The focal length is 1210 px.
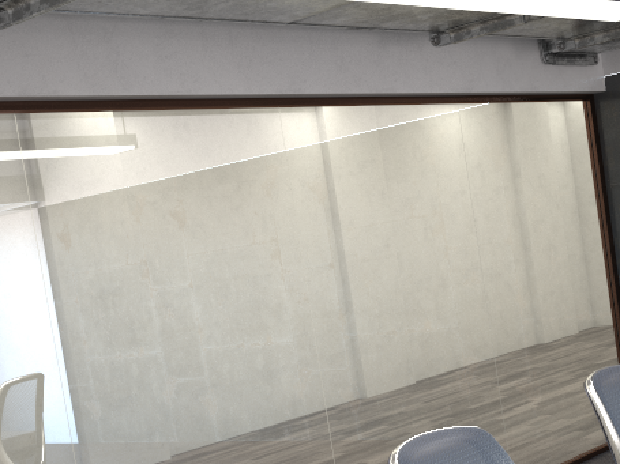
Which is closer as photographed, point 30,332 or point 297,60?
point 30,332

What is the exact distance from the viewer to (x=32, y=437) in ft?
15.9

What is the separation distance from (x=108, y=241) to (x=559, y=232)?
146 inches

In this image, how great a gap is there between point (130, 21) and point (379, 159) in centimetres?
184

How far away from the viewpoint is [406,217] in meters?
6.81

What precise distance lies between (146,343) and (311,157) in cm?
148

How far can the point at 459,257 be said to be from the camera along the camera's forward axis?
23.4 ft

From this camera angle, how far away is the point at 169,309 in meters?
5.46

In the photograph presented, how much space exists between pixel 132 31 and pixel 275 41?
0.89 metres

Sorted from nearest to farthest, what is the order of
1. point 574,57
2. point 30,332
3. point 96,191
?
point 30,332
point 96,191
point 574,57

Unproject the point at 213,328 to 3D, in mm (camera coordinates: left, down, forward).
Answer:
(451, 452, 5640)

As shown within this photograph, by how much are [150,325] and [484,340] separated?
2.56 metres

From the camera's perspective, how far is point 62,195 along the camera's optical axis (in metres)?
5.12

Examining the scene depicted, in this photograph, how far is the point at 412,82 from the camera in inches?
267

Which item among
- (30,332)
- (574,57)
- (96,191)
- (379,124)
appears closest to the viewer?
(30,332)

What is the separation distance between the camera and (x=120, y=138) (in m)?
5.39

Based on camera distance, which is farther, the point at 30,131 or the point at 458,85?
the point at 458,85

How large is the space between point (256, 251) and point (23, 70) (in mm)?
1511

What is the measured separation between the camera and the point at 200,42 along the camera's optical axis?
18.5 ft

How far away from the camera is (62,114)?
5.18m

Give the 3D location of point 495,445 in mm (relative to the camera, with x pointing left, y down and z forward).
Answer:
(-479, 552, 3076)

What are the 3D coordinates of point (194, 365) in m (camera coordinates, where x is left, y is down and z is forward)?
(0.53, 0.61, 5.52)

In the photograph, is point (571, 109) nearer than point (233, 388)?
No
